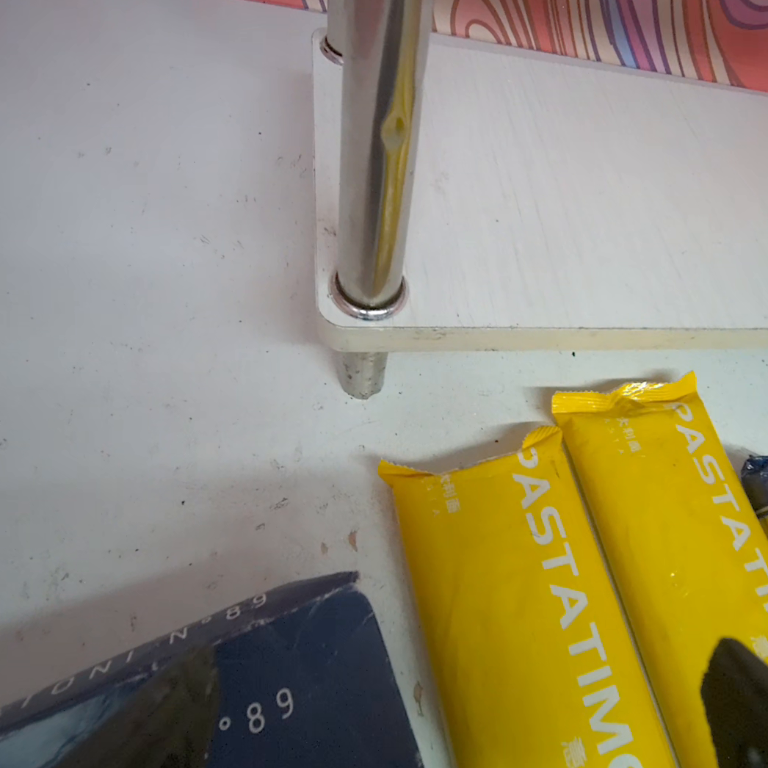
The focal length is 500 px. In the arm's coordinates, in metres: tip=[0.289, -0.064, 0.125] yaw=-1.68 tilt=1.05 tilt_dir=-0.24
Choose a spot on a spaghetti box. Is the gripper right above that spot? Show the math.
Spaghetti box: pixel (313, 766)
Spot straight below the gripper: (410, 697)
Gap right in the picture ~ -0.024 m
Gap up in the picture ~ -0.015 m
Picture right, in the arm's axes = (cos(yaw), sin(yaw)) = (cos(-1.68), sin(-1.68)) = (-0.109, -0.994)
Picture up, in the arm's axes = (-sin(yaw), cos(yaw)) = (0.994, -0.109)
Move = gap right * picture right + gap up * picture up = -0.024 * (-0.109, -0.994) + (-0.015) * (0.994, -0.109) = (-0.012, 0.025) m
New position = tip + move = (0.289, -0.064) + (-0.012, 0.025) = (0.277, -0.039) m
Length of the move = sqrt((-0.012)**2 + 0.025**2) = 0.028 m
Lined up (within 0.02 m)? 0.028 >= 0.02, so no
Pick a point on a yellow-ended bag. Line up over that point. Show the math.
Yellow-ended bag: pixel (563, 755)
Spot straight below the gripper: (410, 697)
Gap right in the picture ~ 0.060 m
Gap up in the picture ~ -0.014 m
Picture right, in the arm's axes = (cos(yaw), sin(yaw)) = (cos(-1.68), sin(-1.68)) = (-0.109, -0.994)
Picture up, in the arm's axes = (-sin(yaw), cos(yaw)) = (0.994, -0.109)
Move = gap right * picture right + gap up * picture up = 0.060 * (-0.109, -0.994) + (-0.014) * (0.994, -0.109) = (-0.020, -0.058) m
New position = tip + move = (0.289, -0.064) + (-0.020, -0.058) = (0.269, -0.122) m
Length of the move = sqrt((-0.020)**2 + (-0.058)**2) = 0.061 m
Lined up already (within 0.02 m)? 0.061 >= 0.02, so no
